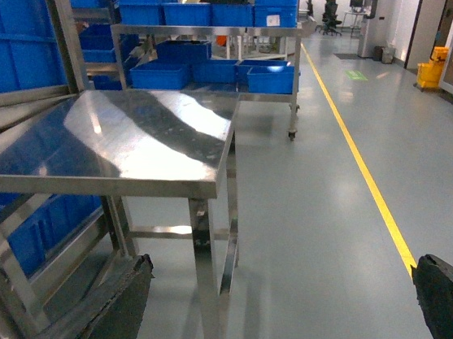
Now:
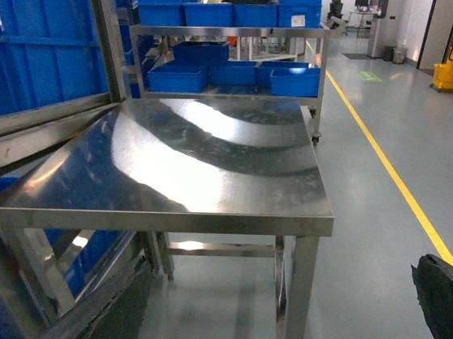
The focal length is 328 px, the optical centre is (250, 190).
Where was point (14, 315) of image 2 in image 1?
out of view
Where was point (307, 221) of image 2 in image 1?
[196, 185]
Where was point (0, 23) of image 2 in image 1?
out of view
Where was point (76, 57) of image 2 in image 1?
[33, 51]
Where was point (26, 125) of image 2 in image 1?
out of view
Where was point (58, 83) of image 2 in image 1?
[14, 74]
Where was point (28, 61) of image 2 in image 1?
out of view
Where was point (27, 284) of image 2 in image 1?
out of view
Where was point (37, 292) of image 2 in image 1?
out of view
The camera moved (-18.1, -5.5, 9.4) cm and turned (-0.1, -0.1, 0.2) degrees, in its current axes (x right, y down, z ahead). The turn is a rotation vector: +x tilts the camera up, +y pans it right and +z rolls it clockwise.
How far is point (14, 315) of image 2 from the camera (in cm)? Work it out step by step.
Same point in image 1: out of view, so can't triangulate
Depth by eye ≈ 59.5 cm
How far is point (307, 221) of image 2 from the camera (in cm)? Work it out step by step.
Same point in image 1: (196, 185)
Lens distortion: small
With the camera's turn undone = (196, 185) rotated by (0.1, 0.1, -0.2) degrees = (197, 185)
Parallax in x = 197 - 307 = -110 px
Pixels from centre = 197 - 250 = -53 px
Depth = (focal length × move right - pixels from centre × move ahead) / parallax = (328 × (-18.1) - (-53) × 9.4) / (-110) = (-5936.8 - (-498.2)) / (-110) = -5438.6 / (-110) = 49.4 cm
